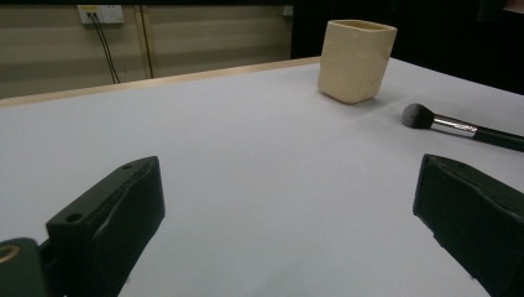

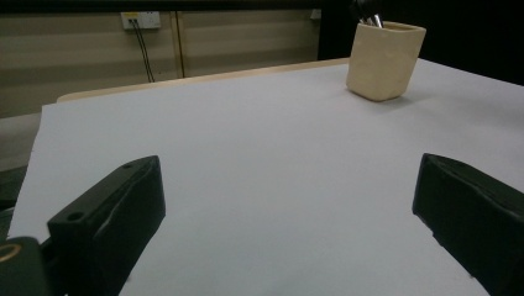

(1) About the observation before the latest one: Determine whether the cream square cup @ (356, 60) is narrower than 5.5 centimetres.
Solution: no
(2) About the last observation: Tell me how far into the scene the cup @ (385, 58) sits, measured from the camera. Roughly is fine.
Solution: ~39 centimetres
